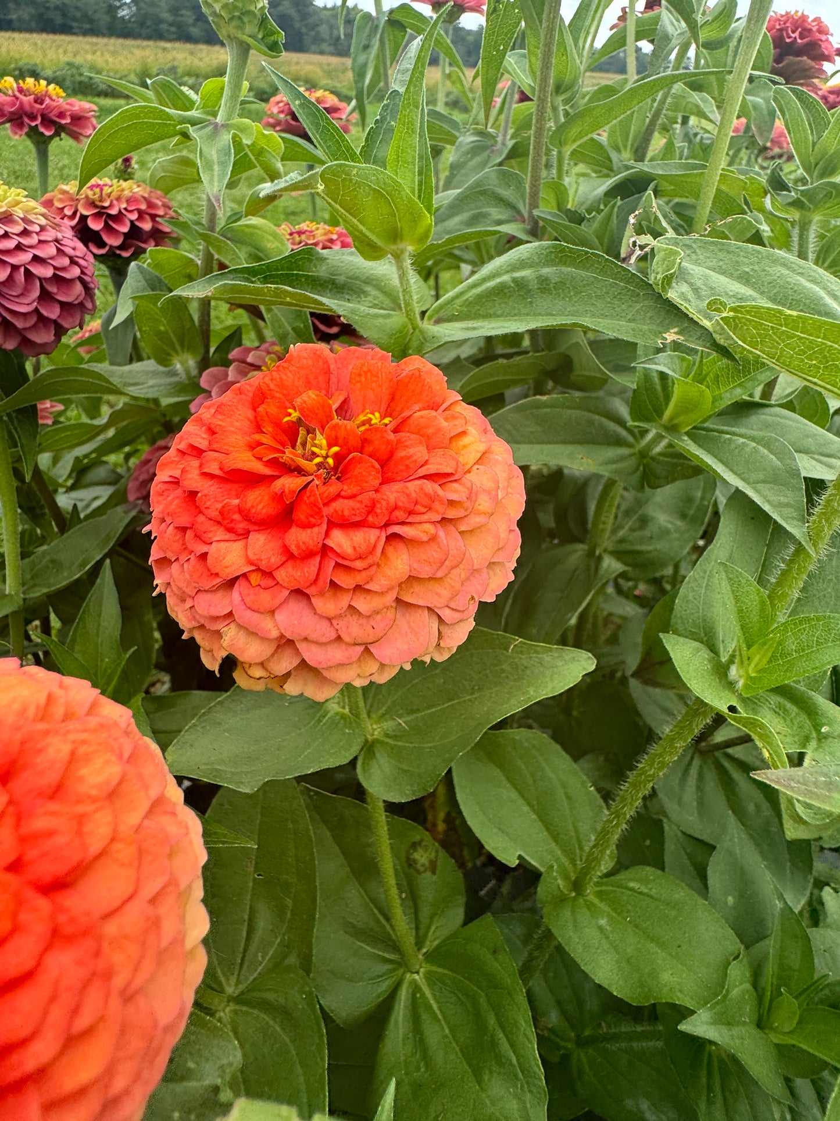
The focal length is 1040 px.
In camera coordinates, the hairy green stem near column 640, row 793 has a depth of 32.1 cm.
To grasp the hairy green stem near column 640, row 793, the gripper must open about 0.7 cm.
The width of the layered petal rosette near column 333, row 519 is 10.1 cm.
